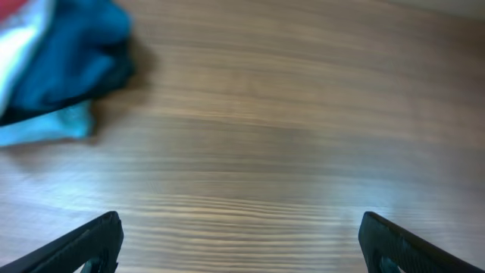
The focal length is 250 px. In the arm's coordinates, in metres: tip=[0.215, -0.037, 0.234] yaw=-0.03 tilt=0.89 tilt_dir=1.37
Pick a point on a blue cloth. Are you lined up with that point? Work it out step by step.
Blue cloth: at (79, 67)
Where the gripper would land if lowered straight down: (202, 239)
Offset right in the image ~ -0.161 m
Offset up in the image ~ 0.182 m
Image right, in the arm's axes = (cos(yaw), sin(yaw)) = (cos(-0.03), sin(-0.03)) = (1.000, -0.030)
Image up, in the arm's axes = (-sin(yaw), cos(yaw)) = (0.030, 1.000)
Move = offset right * image right + offset up * image up = -0.161 * (1.000, -0.030) + 0.182 * (0.030, 1.000) = (-0.156, 0.187) m
New position = tip + move = (0.215, -0.037) + (-0.156, 0.187) = (0.059, 0.150) m
Distance to move = sqrt((-0.156)**2 + 0.187**2) = 0.244 m
Lined up (within 0.02 m)? 0.244 >= 0.02, so no
